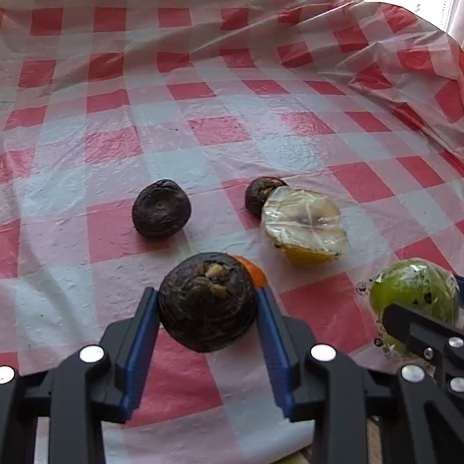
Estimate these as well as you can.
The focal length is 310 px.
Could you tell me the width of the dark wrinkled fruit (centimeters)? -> 3.6 cm
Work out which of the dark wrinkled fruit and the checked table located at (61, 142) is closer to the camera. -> The dark wrinkled fruit
